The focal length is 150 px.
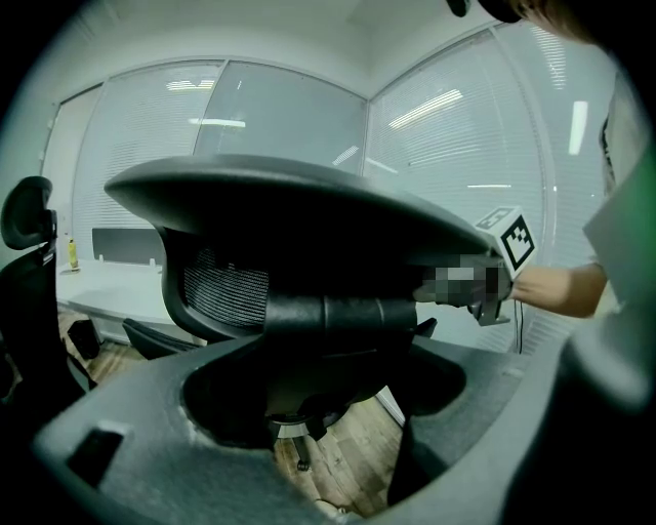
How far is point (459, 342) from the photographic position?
522mm

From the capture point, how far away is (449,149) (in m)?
0.55

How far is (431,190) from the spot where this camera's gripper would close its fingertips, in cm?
87.8

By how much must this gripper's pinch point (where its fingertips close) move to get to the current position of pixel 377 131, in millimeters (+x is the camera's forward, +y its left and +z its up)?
(883, -385, 1081)

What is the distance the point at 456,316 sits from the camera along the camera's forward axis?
0.55m

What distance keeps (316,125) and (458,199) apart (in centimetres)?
110.8

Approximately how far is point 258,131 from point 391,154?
926 mm

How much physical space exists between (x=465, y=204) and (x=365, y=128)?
3.694ft

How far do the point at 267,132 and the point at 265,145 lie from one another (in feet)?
0.32

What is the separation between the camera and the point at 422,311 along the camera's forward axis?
71.5cm

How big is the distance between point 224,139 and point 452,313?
64.54 inches

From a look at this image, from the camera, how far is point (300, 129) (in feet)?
3.07

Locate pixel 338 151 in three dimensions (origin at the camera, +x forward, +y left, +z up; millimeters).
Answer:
(1091, -84, 879)

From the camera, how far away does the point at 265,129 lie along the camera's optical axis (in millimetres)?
845

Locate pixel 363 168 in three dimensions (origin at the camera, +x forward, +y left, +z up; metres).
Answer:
(1.179, -0.296, 0.776)

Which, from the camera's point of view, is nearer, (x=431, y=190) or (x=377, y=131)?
(x=431, y=190)

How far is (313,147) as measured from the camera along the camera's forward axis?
100.7 centimetres

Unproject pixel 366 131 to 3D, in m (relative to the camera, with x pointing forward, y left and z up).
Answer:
(1.110, -0.335, 1.134)

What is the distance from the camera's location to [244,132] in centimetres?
79.5

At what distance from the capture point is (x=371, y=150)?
3.522 feet

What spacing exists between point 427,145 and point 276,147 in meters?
0.96

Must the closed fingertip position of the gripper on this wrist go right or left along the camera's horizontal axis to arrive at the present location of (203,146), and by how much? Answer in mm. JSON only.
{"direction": "left", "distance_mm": 826}
